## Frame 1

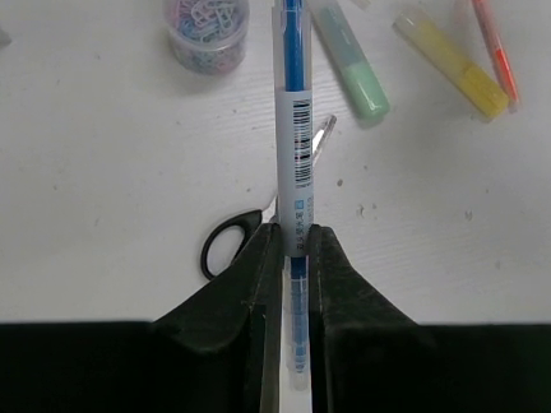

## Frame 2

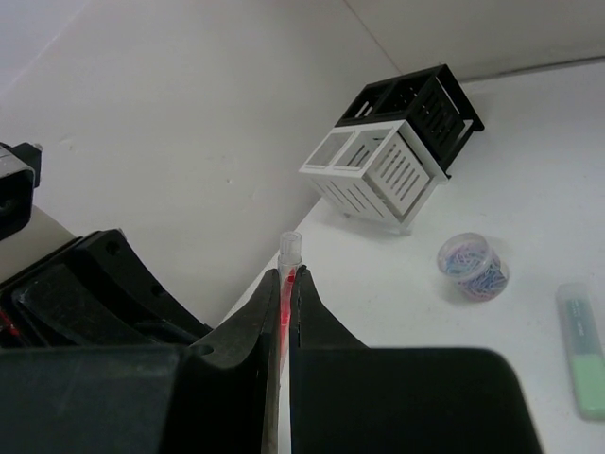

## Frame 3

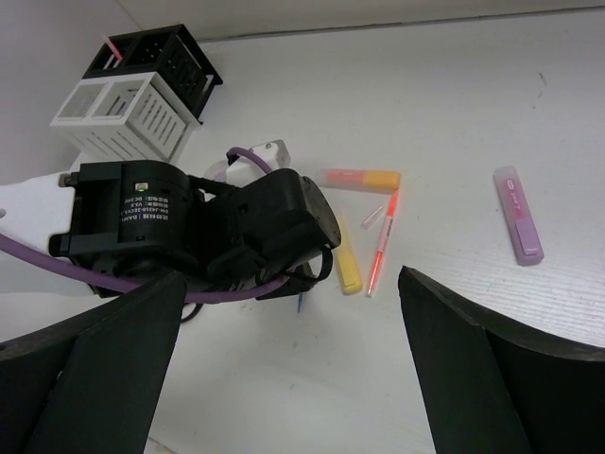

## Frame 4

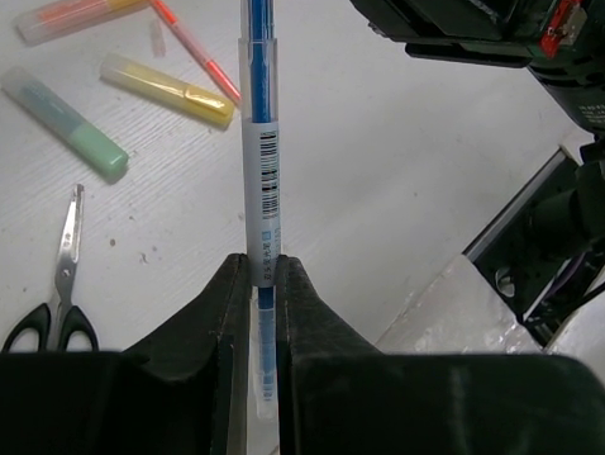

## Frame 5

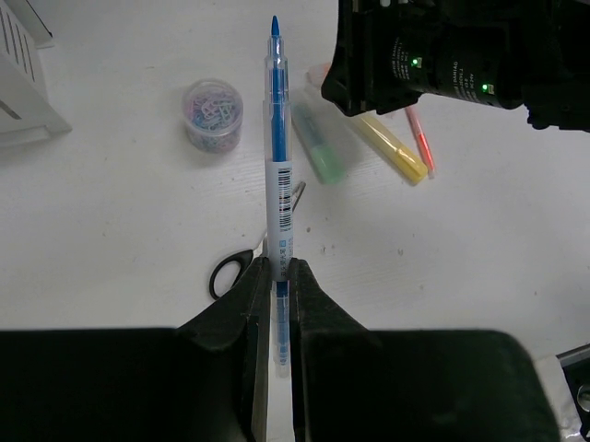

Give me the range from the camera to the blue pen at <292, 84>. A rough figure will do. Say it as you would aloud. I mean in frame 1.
Five inches
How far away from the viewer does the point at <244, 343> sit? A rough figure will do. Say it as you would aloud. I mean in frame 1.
Three inches
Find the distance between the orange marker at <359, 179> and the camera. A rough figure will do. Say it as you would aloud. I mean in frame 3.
Nineteen inches
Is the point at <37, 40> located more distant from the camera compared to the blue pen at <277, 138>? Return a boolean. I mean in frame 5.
True
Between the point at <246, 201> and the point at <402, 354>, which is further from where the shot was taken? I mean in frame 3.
The point at <402, 354>
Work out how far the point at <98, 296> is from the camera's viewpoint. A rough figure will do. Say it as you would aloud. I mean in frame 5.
Fourteen inches
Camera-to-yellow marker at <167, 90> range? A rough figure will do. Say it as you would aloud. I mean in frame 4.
Seventeen inches
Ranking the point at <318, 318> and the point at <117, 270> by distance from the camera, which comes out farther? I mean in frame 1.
The point at <117, 270>
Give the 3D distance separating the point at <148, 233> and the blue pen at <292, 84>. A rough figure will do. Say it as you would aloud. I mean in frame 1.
Eleven inches
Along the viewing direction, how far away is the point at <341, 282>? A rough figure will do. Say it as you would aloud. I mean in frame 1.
Four inches
